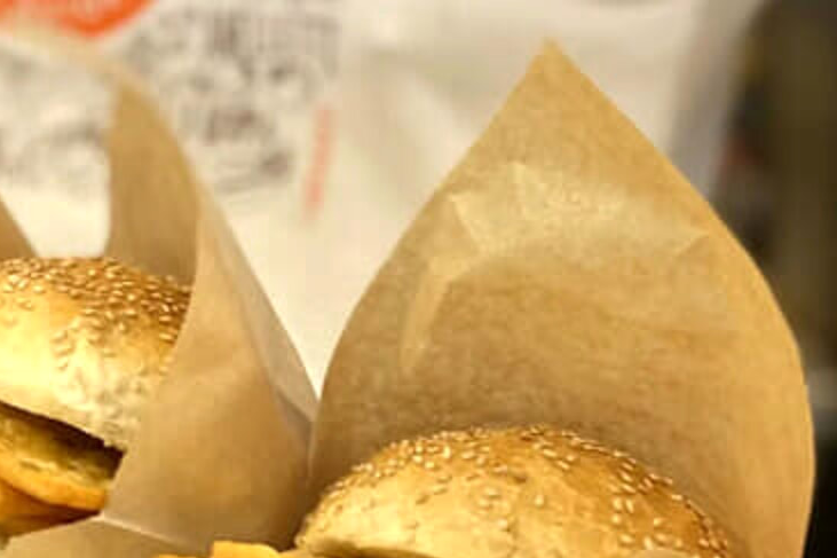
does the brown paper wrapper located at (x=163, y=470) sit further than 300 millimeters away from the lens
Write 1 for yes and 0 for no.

1

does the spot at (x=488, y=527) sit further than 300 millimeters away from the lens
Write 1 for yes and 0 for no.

1

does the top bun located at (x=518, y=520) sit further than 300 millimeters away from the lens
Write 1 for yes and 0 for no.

1

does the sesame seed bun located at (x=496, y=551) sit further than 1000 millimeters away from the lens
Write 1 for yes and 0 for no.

0

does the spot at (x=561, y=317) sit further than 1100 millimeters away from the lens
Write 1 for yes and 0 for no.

0

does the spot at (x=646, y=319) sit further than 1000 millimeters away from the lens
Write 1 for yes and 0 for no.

0

